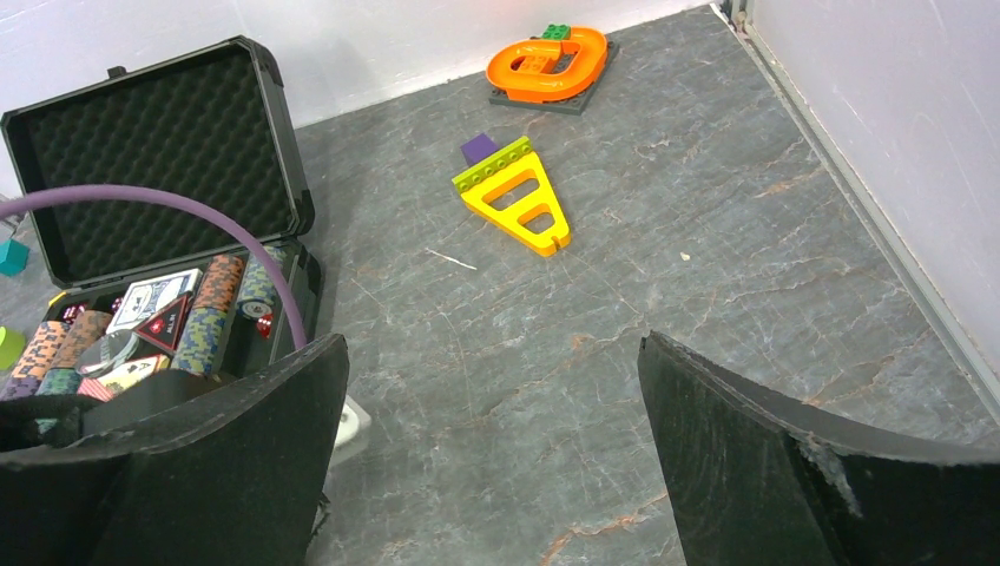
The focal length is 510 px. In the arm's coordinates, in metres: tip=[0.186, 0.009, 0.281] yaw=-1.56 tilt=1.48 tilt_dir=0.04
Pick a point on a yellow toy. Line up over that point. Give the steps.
Yellow toy: at (512, 165)
Spot straight below the gripper: (599, 508)
Error right in the picture ≈ -0.055 m
Error up in the picture ≈ 0.350 m
Picture right, in the arm's axes = (cos(yaw), sin(yaw)) = (cos(-1.56), sin(-1.56)) = (0.011, -1.000)
Picture up, in the arm's axes = (-sin(yaw), cos(yaw)) = (1.000, 0.011)
Move = error right × picture right + error up × picture up = -0.055 × (0.011, -1.000) + 0.350 × (1.000, 0.011) = (0.349, 0.059) m
Goal = tip + move = (0.186, 0.009) + (0.349, 0.059) = (0.535, 0.068) m
Length of the move = √(0.349² + 0.059²) = 0.354 m
Lined up already (within 0.02 m)? 0.354 ≥ 0.02, so no
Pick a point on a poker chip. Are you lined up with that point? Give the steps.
Poker chip: at (206, 318)
Spot straight below the gripper: (599, 508)
Error right in the picture ≈ -0.345 m
Error up in the picture ≈ 0.172 m
Picture right, in the arm's axes = (cos(yaw), sin(yaw)) = (cos(-1.56), sin(-1.56)) = (0.011, -1.000)
Picture up, in the arm's axes = (-sin(yaw), cos(yaw)) = (1.000, 0.011)
Move = error right × picture right + error up × picture up = -0.345 × (0.011, -1.000) + 0.172 × (1.000, 0.011) = (0.168, 0.347) m
Goal = tip + move = (0.186, 0.009) + (0.168, 0.347) = (0.354, 0.356) m
Length of the move = √(0.168² + 0.347²) = 0.386 m
Lined up (within 0.02 m)? 0.386 ≥ 0.02, so no
